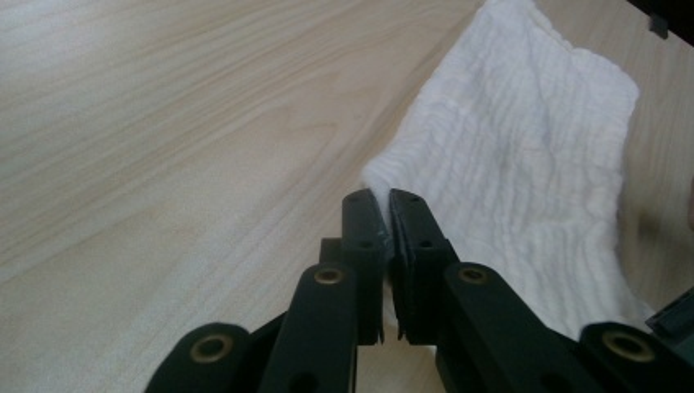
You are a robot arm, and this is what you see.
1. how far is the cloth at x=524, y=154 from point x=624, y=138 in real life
Approximately 9.2 centimeters
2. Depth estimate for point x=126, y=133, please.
Approximately 13.7 centimeters
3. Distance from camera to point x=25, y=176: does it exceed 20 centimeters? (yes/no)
No
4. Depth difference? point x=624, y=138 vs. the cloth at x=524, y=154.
Approximately 3.4 centimeters
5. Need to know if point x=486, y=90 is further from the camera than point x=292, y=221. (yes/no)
Yes
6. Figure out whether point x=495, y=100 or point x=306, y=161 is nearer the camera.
Point x=306, y=161
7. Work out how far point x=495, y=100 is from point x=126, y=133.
Approximately 19.3 centimeters
